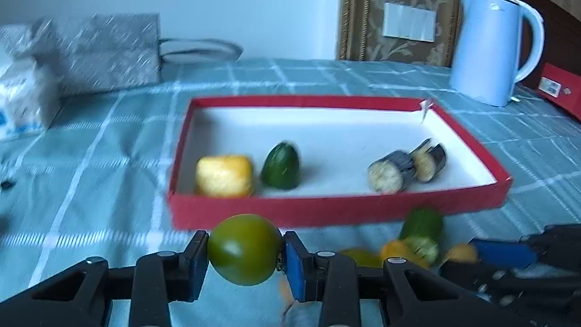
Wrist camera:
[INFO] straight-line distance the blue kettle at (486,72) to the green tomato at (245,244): 0.644 m
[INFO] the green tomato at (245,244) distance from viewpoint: 0.126 m
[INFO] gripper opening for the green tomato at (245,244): 0.029 m
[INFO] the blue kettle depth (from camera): 0.499 m
